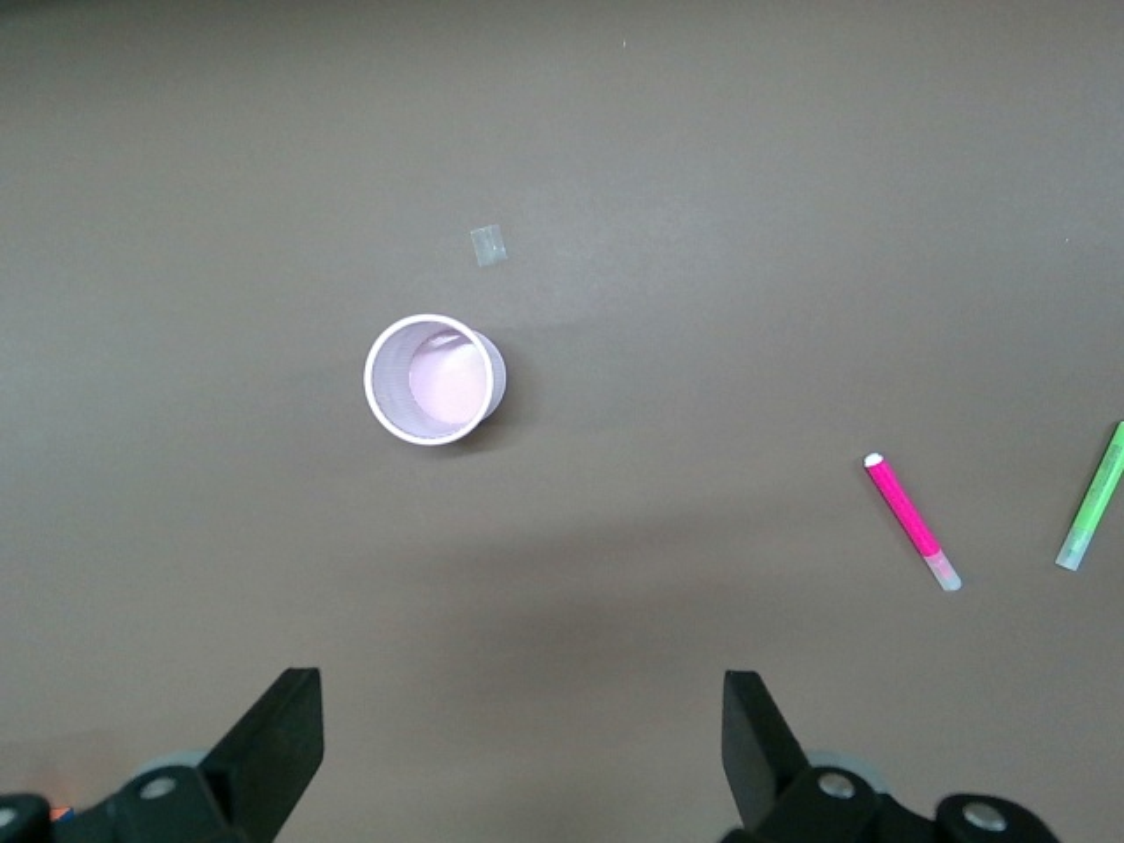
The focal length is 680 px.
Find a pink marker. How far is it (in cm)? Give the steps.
Pixel: (875, 464)
Opposite edges: (870, 456), (953, 589)
Size in pixels = √((953 − 870)² + (589 − 456)²) = 157 px
Real size ≈ 13.5 cm
Distance from the camera = focal length × real size ÷ size in pixels = 680 × 13.5 ÷ 157 = 58.5 cm
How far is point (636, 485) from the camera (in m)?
0.559
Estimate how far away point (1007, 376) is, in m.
0.543
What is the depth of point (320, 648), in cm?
57.9
